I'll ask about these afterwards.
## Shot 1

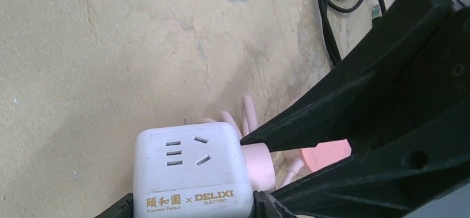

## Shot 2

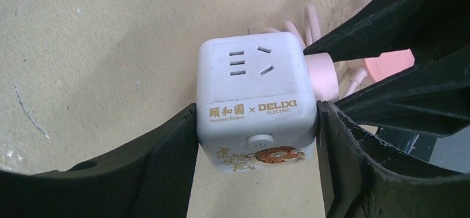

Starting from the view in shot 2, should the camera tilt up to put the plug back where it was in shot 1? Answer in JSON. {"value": "yes"}
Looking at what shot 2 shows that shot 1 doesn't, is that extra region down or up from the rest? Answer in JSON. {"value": "down"}
